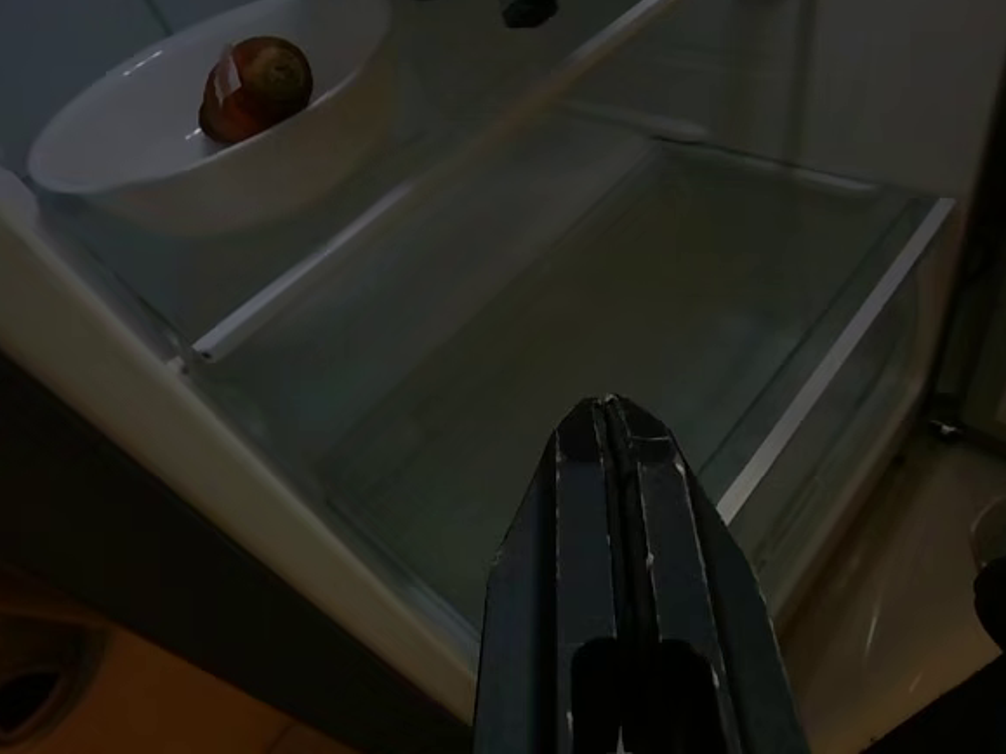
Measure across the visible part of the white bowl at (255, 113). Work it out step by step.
Physical size ~ 13.2 cm
Opposite edges: (54, 192), (391, 61)
Apparent size = sqrt((391 - 54)**2 + (192 - 61)**2) = 362 px
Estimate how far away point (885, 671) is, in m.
0.573
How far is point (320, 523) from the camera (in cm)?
16.8
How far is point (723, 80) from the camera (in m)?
0.551
